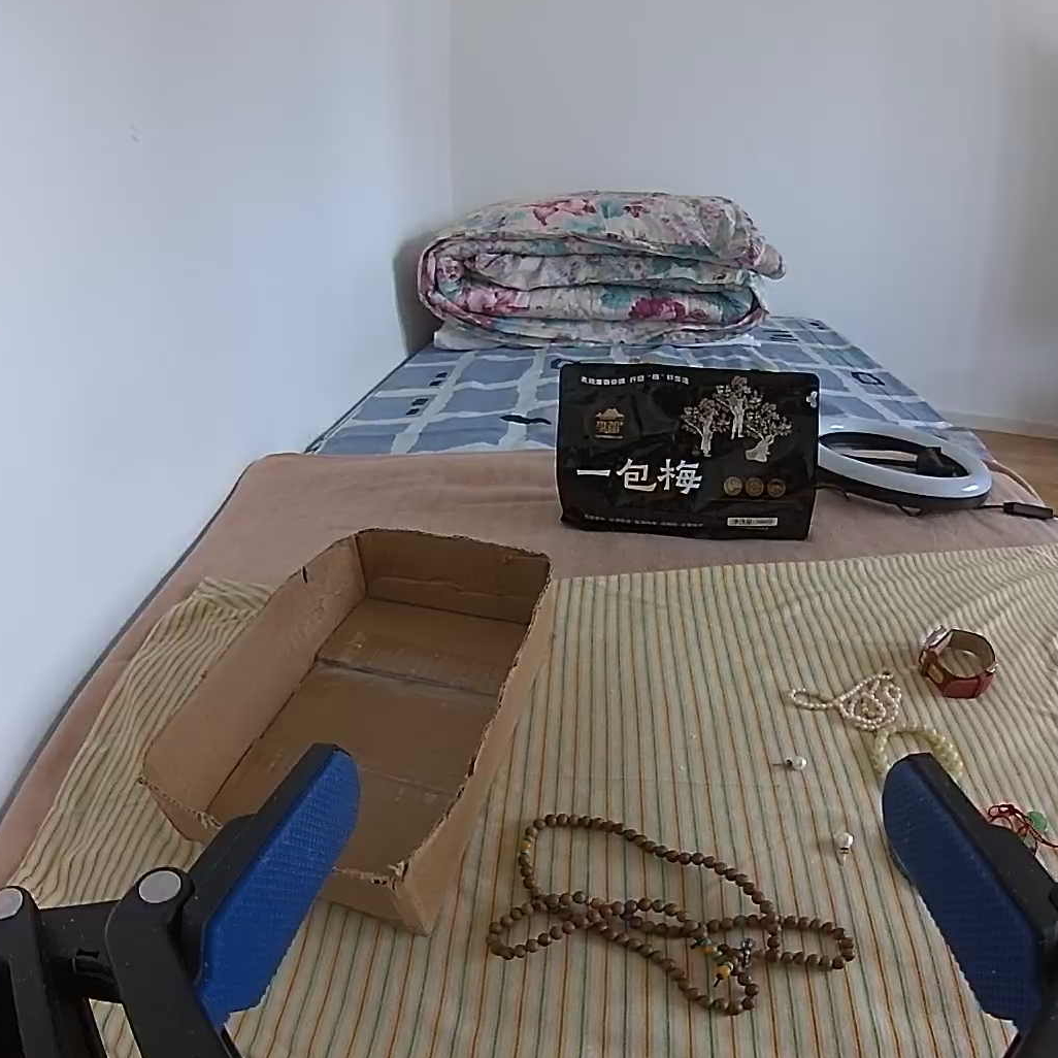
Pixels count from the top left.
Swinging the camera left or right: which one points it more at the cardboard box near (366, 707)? Left
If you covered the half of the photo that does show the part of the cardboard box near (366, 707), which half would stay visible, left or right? Right
